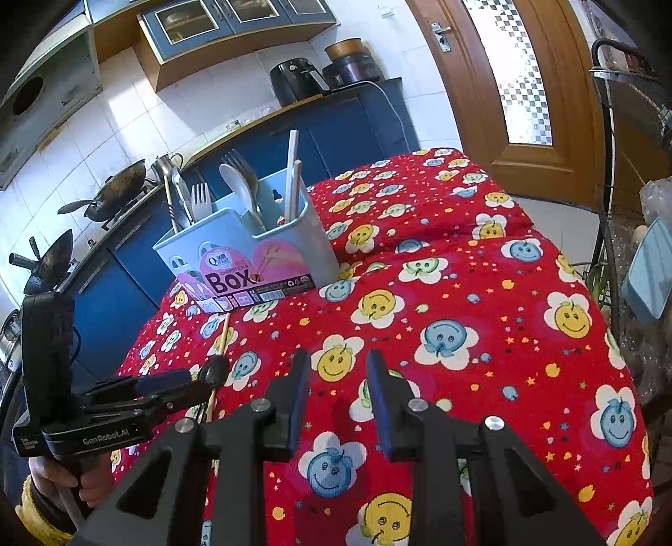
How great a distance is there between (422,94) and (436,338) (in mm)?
1555

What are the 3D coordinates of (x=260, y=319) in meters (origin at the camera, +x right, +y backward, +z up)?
(-0.075, -0.245, -0.027)

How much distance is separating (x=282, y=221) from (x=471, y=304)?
0.670 feet

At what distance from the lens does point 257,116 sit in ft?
3.228

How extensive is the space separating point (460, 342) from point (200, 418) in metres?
0.206

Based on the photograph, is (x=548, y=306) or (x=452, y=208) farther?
(x=452, y=208)

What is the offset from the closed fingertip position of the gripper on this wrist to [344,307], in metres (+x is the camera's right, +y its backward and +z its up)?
(0.005, -0.078, 0.024)

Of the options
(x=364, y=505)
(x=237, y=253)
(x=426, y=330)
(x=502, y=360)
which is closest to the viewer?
(x=364, y=505)

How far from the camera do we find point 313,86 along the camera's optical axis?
984 millimetres

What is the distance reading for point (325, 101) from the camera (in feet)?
2.927

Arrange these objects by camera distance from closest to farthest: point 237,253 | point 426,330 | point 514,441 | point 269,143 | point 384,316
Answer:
1. point 514,441
2. point 426,330
3. point 384,316
4. point 237,253
5. point 269,143

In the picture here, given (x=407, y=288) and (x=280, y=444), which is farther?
(x=407, y=288)

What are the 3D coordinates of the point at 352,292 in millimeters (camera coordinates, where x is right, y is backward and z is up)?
(13, -214, -1)

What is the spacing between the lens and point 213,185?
735mm

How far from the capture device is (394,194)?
32.0cm

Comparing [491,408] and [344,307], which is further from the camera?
[344,307]

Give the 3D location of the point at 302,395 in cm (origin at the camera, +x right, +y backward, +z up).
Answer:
(-1.3, -9.0, -3.8)

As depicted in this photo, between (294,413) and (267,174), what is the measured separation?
937 mm

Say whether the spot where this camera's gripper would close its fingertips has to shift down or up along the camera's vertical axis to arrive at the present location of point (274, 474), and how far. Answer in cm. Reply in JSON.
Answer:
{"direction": "down", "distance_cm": 7.4}

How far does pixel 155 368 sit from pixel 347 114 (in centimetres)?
120.6

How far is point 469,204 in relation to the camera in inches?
9.43

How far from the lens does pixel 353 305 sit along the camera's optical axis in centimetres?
20.4

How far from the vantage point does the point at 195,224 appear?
0.688 feet

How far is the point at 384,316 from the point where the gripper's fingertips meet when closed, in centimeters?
6.5

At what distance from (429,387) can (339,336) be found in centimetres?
7.7

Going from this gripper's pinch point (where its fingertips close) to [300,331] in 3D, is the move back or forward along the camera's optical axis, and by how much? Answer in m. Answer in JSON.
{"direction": "forward", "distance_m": 0.078}

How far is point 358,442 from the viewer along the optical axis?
0.122 metres
